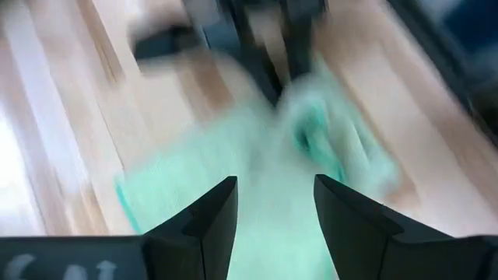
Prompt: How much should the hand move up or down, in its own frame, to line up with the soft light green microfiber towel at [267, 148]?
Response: 21mm down

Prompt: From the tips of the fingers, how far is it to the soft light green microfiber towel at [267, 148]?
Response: approximately 102mm

